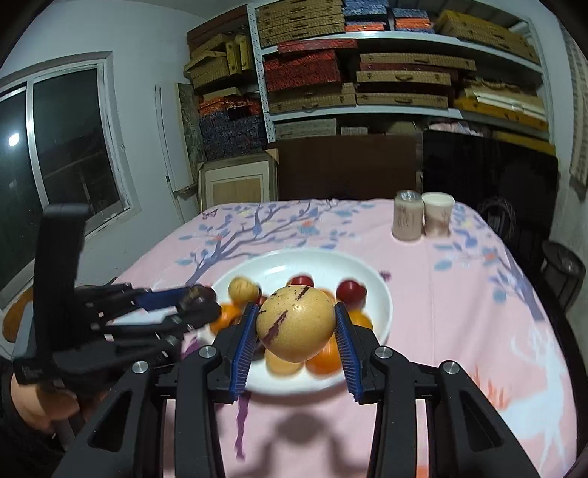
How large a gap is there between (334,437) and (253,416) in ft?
0.283

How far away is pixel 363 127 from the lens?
122.1cm

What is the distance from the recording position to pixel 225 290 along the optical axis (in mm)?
342

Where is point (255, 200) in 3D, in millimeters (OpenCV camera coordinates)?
(-246, -252, 1477)

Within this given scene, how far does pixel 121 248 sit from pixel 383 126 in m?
1.747

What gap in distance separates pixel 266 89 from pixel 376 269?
134.2 centimetres

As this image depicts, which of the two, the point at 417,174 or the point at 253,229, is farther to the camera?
the point at 417,174

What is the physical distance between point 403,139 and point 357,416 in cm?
130.3

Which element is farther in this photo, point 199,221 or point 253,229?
point 199,221

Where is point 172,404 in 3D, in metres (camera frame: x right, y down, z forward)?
(-0.130, 0.173, 0.174)

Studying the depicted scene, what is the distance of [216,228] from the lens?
2.049ft

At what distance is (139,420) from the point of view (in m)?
0.039

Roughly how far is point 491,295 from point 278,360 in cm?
31.5

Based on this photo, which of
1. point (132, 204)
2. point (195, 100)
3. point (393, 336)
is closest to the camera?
point (393, 336)

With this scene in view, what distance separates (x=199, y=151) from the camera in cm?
164.4

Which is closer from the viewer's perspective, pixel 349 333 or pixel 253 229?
pixel 349 333

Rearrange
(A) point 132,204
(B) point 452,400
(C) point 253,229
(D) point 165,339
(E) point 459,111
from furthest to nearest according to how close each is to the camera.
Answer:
(A) point 132,204 > (E) point 459,111 > (C) point 253,229 > (D) point 165,339 > (B) point 452,400

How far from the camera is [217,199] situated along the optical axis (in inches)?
61.85

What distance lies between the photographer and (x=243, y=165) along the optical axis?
4.802 feet

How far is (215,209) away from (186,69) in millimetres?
1428

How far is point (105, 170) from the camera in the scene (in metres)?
1.062

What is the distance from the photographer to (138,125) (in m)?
1.124

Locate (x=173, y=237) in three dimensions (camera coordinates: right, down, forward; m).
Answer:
(-0.342, -0.007, 0.602)
